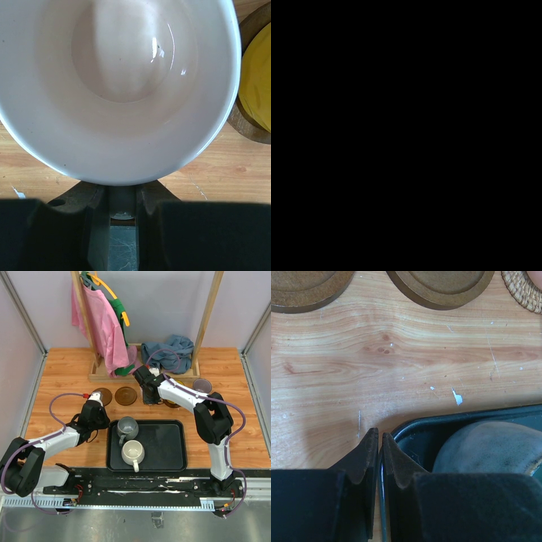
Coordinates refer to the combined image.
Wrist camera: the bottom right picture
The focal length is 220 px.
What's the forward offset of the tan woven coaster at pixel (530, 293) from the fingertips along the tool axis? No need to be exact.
About 14 centimeters.
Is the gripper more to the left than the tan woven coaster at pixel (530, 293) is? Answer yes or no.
yes
